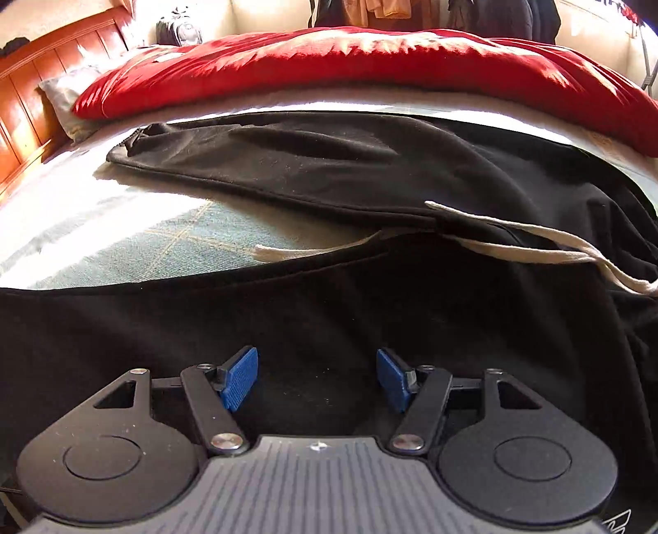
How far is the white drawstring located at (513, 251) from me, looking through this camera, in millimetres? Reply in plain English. The white drawstring located at (513, 251) is at a depth of 166 mm.
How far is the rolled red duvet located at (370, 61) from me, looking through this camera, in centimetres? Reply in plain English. The rolled red duvet located at (370, 61) appears at a camera distance of 45.6 cm.
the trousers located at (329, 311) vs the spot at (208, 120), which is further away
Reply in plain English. Between the trousers located at (329, 311) and the spot at (208, 120), the greater distance from the camera belongs to the spot at (208, 120).
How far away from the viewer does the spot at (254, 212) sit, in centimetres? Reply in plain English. Along the camera's viewing axis, the spot at (254, 212) is 26.4 cm out.
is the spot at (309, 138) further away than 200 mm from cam Yes.
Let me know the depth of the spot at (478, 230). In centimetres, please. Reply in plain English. The spot at (478, 230) has a depth from the camera of 18.0 cm.
